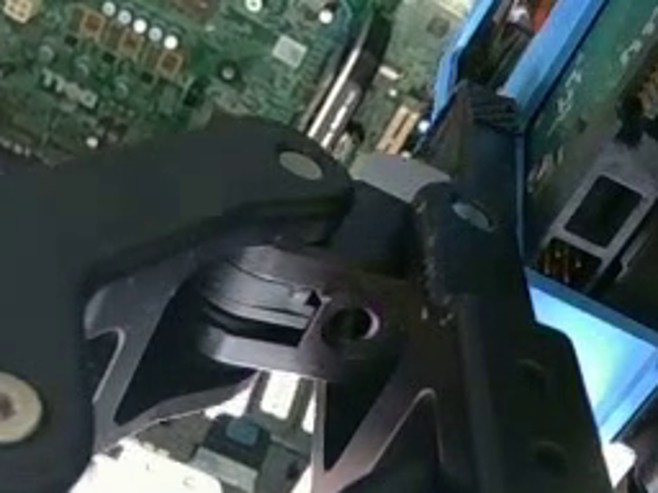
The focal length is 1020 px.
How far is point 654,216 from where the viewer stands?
0.393 feet

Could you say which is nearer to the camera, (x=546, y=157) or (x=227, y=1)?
(x=546, y=157)

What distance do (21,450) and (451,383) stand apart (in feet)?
0.116

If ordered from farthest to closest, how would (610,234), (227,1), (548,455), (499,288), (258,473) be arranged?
(227,1) > (258,473) > (610,234) > (499,288) > (548,455)

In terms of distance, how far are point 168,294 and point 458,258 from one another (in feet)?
0.100

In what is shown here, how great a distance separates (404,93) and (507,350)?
1.262 feet

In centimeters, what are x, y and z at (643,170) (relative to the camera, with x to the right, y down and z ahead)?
(3.7, -0.9, 11.8)

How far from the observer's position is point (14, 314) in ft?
0.259

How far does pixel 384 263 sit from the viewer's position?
0.121 m

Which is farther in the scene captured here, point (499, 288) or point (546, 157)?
point (546, 157)

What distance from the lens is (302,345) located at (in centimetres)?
11.6

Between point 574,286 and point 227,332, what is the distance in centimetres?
4.5

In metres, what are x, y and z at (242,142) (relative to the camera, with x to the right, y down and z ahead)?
(-0.009, -0.011, 0.112)

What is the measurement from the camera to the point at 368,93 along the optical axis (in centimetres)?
46.8

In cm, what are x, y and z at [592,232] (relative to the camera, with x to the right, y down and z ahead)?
(3.3, -0.2, 12.5)

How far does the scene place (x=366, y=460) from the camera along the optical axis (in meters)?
0.101

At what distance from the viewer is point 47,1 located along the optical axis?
0.476 meters

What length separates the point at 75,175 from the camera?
0.315ft

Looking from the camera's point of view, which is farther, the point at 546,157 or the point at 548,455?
the point at 546,157

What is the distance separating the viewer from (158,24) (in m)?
0.471

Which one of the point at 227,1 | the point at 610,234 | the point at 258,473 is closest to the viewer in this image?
the point at 610,234

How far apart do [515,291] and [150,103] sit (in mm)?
410
